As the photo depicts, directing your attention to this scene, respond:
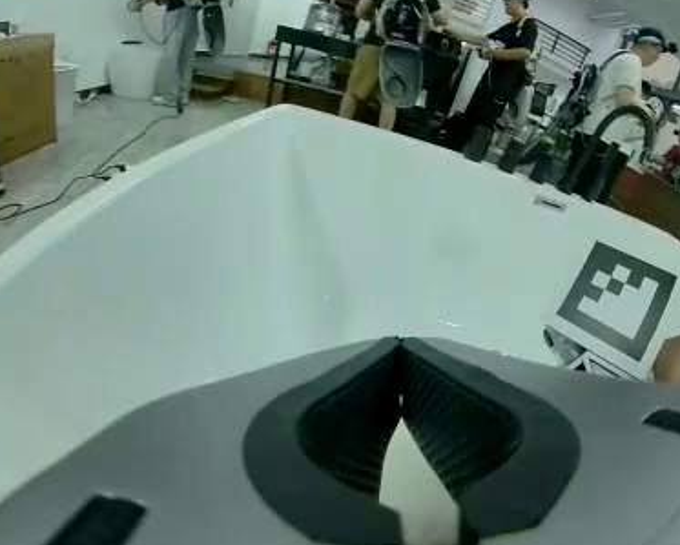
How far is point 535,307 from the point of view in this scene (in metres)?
0.72

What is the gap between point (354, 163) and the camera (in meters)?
0.58

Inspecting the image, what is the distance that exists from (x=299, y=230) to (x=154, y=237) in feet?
1.21

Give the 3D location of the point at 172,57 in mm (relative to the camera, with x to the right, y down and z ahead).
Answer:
(-1577, -1743, 1827)

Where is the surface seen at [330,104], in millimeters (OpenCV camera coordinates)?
(-150, -1715, 2526)

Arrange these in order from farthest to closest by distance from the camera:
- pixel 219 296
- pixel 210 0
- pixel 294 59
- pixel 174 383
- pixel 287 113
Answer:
pixel 294 59
pixel 210 0
pixel 287 113
pixel 219 296
pixel 174 383

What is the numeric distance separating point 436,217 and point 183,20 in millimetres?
2554

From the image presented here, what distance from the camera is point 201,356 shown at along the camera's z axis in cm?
34.9

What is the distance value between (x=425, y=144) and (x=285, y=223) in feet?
1.23

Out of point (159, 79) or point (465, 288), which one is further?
point (159, 79)

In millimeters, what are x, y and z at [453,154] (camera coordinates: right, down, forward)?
(265, -277, 572)

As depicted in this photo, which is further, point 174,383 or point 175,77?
point 175,77

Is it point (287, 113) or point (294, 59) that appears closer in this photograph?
point (287, 113)

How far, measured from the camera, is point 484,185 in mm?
571

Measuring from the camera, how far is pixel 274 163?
1.658 ft

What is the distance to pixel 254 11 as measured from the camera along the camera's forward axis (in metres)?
3.17

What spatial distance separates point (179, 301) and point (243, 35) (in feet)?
16.24

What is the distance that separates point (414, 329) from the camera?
0.74m

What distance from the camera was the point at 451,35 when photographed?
156.2cm

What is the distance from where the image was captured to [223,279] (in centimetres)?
39.1

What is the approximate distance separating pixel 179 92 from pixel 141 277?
2.73 meters

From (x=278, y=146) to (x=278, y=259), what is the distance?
0.22m

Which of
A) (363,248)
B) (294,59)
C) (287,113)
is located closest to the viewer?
(287,113)
